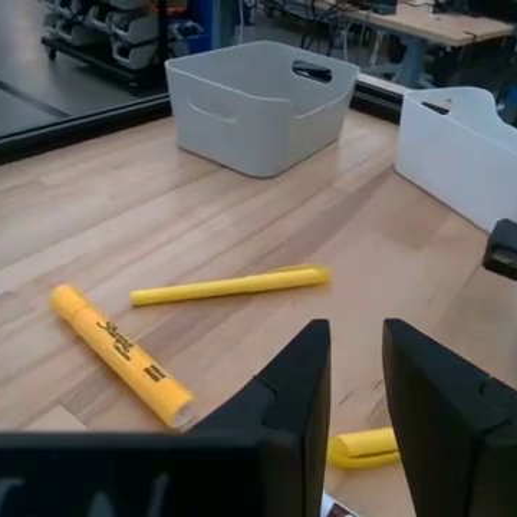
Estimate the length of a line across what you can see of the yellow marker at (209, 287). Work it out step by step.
Actual span ≈ 13.6 cm
Opposite edges: (130, 297), (330, 272)
Span in pixels = sqrt((330 - 130)^2 + (297 - 272)^2) = 202 px
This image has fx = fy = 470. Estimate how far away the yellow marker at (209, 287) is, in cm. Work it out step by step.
Depth = focal length * actual span / span in pixels = 470 * 13.6 / 202 = 31.6 cm
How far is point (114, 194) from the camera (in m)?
0.401
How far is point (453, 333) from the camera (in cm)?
32.1
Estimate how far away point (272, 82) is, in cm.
59.1
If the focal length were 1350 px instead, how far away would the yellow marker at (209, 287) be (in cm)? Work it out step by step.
Depth = focal length * actual span / span in pixels = 1350 * 13.6 / 202 = 90.9 cm
